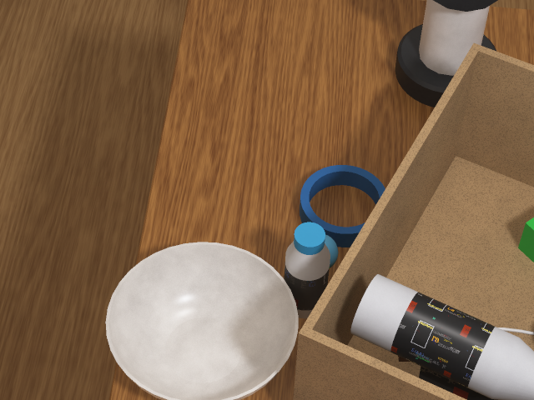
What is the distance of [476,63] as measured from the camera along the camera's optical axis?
1331 millimetres

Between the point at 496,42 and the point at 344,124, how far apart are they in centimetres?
23.5

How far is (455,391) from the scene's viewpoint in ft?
3.892

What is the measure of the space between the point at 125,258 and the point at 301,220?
885 mm

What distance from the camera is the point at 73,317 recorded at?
2.145 m

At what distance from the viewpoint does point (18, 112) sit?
2424 mm

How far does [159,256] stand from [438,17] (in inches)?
16.39

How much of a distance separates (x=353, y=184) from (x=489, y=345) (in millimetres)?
345

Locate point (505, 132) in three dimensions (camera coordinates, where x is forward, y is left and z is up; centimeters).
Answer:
(138.3, -25.6, 7.2)

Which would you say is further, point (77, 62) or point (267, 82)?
point (77, 62)

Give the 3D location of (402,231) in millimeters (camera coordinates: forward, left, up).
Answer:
(1323, -140, -32)

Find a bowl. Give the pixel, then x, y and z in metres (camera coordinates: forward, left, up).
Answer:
[202, 322], at (1.301, 0.065, -0.125)

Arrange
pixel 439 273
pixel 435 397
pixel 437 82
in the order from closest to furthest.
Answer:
pixel 435 397 → pixel 439 273 → pixel 437 82

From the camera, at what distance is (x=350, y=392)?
1132 mm

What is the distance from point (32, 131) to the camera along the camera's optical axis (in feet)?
7.860

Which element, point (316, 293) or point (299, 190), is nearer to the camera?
point (316, 293)

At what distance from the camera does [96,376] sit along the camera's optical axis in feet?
6.813

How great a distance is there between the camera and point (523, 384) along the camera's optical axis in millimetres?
1114
